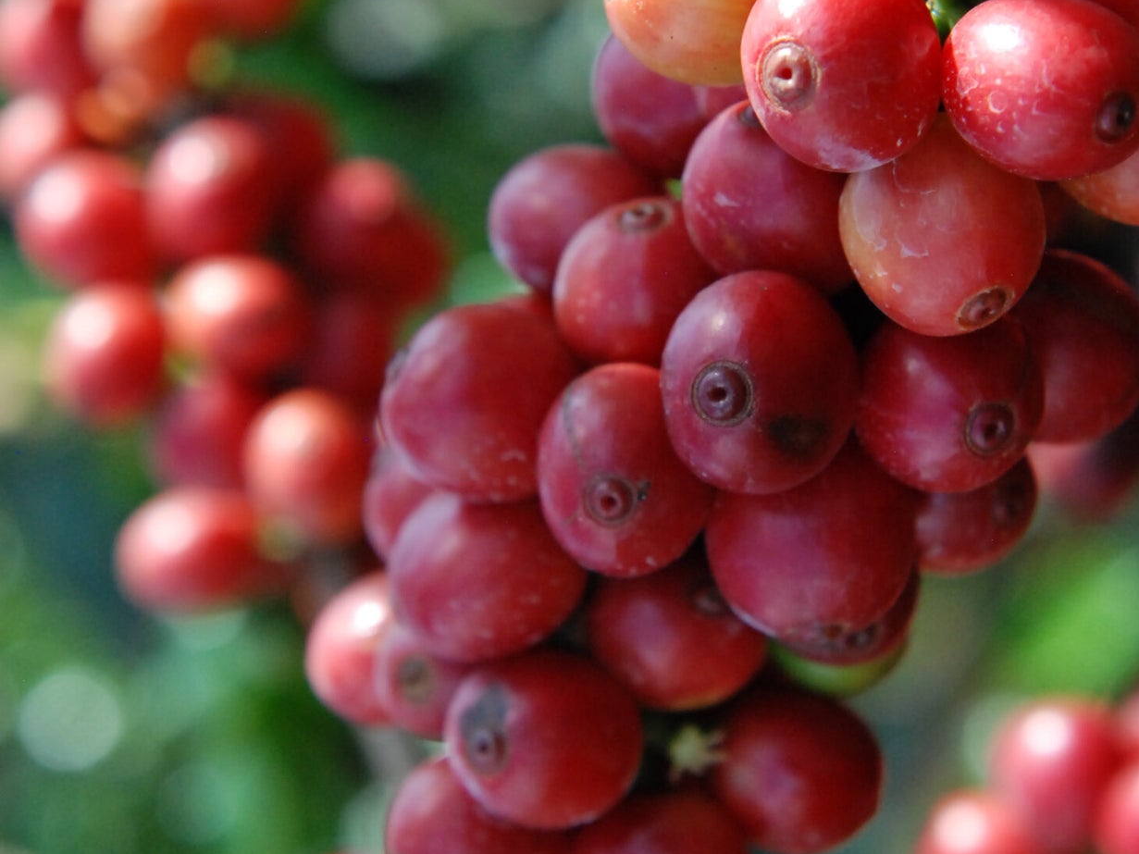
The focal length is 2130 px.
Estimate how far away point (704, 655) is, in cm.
15.4
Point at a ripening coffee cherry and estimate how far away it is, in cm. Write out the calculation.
Location: (945, 234)
Edges: (841, 217), (1040, 253)
Size in pixels = √((1040 − 841)² + (253 − 217)²) = 202 px
Real size ≈ 1.3 cm
Distance from the camera = focal length × real size / size in pixels = 2130 × 1.3 / 202 = 13.7 cm
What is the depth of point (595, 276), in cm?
14.9
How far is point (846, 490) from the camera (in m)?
0.14
